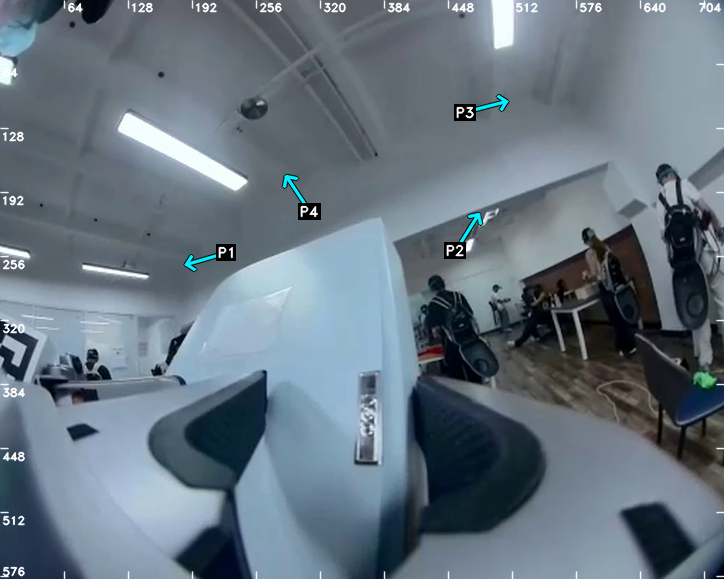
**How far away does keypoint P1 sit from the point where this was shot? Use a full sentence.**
The distance between the lens and keypoint P1 is 4.30 meters.

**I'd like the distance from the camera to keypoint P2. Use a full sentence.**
From the look of it, keypoint P2 is 2.28 meters from the camera.

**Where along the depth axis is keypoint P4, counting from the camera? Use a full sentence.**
The camera sees keypoint P4 at a depth of 2.86 meters.

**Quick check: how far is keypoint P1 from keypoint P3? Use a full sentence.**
From keypoint P1 to keypoint P3 it is 7.06 meters.

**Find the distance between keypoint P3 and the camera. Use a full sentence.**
Keypoint P3 is at a depth of 1.93 meters.

